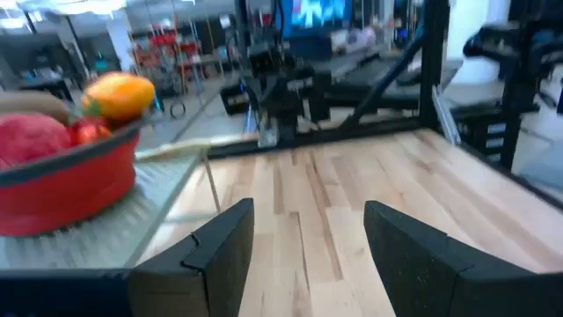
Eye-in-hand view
Horizontal alignment with the red bowl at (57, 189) requires moving which way, left or right? left
Could you work out how far sideways the hand has to go to line up with the crinkled red ball? Measure in millimeters. Roughly is fine. left by 224 mm
Approach-axis distance from fingertips to the red bowl, please. Measure in millimeters. Roughly is fine. 125 mm
How far ahead, along the approach direction, is the crinkled red ball from the gripper fingers? Measure in millimeters. Roughly is fine. 135 mm
